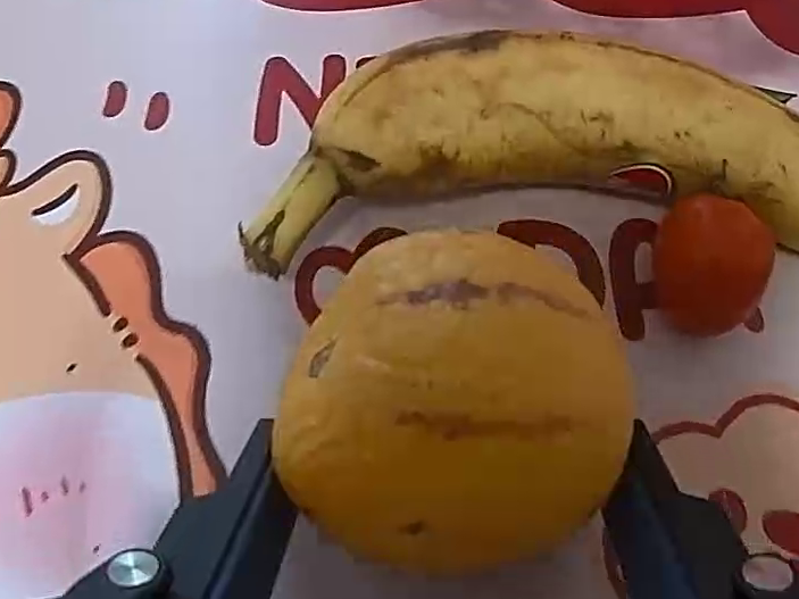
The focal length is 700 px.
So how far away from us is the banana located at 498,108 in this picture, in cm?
14.5 centimetres, roughly.

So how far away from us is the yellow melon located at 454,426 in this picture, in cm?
8.2 centimetres, roughly.

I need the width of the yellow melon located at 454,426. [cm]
Around 4.8 centimetres across.

